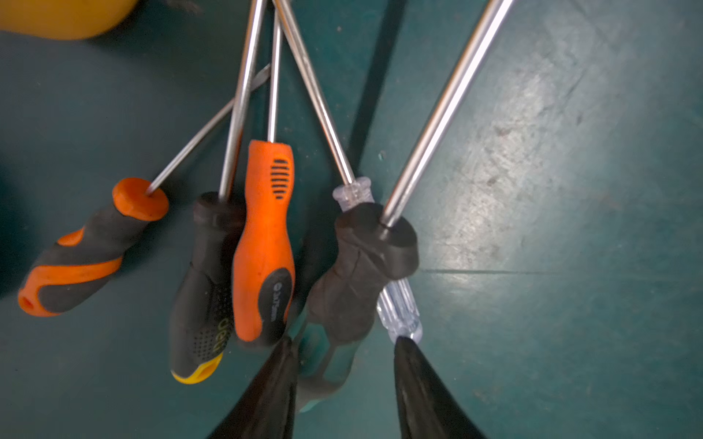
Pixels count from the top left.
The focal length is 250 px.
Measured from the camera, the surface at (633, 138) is 91 mm away.
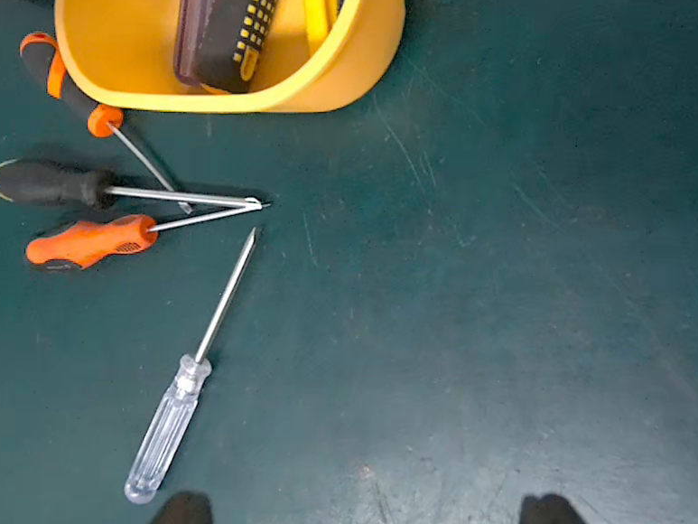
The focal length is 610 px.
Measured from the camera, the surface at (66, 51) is 274 mm away.
